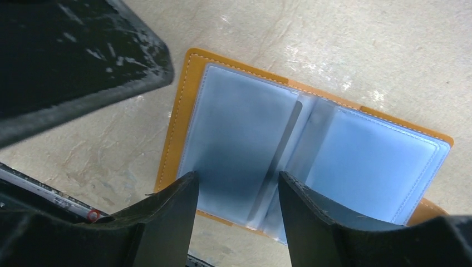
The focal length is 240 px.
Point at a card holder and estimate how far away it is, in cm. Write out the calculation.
Position in the image: (261, 128)
Opposite edges: (171, 121), (416, 206)
Apparent span = √((416 - 171)² + (206 - 121)²) = 259 px
True span ≈ 15.2 cm
Distance from the camera = focal length × true span / apparent span = 240 × 15.2 / 259 = 14.1 cm
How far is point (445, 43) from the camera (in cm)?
12.7
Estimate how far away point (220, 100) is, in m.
0.14
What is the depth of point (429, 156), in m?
0.13
